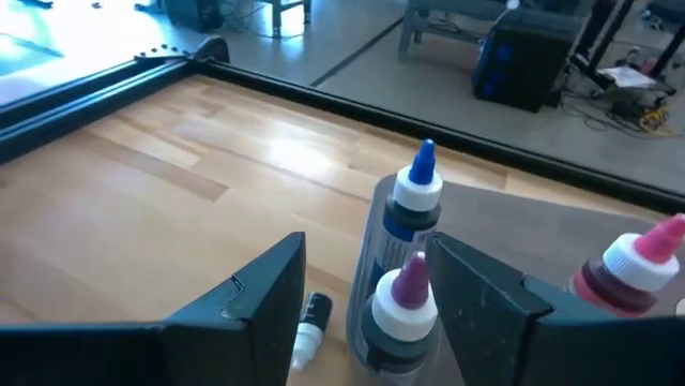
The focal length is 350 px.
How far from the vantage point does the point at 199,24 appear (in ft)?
9.791

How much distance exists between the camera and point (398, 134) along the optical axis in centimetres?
43.6

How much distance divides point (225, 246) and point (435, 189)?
0.175 m

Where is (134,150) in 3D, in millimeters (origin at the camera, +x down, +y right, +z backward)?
(-45, -221, -370)

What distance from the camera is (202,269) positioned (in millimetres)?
265

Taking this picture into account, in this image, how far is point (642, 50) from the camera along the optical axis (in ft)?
10.598

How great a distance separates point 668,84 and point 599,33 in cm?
68.9

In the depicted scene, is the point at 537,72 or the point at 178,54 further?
the point at 537,72

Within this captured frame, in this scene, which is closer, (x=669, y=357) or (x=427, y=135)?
(x=669, y=357)

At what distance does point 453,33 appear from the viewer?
307.2 cm

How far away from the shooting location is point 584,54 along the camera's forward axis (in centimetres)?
301.9

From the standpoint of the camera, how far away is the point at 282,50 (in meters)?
2.917

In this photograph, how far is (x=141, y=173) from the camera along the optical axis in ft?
1.125

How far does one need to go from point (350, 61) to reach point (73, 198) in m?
2.849

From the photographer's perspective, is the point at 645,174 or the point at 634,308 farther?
the point at 645,174

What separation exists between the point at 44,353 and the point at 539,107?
112.42 inches

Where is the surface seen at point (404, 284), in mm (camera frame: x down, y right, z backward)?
(37, 25, -140)

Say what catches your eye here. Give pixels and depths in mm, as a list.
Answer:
- blue-tipped bottle (413,198): 206 mm
